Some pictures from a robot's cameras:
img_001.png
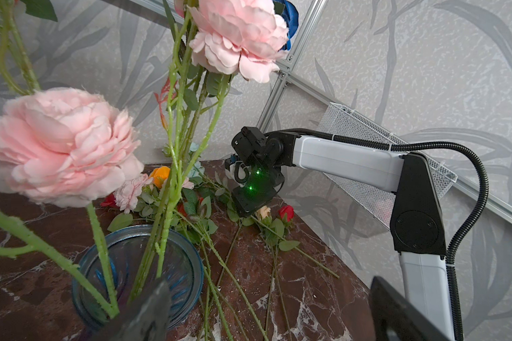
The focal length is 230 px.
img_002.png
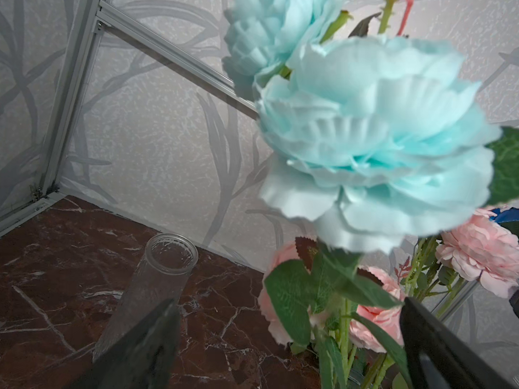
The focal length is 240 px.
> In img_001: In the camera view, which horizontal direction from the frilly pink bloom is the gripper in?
right
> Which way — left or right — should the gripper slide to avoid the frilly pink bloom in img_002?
left
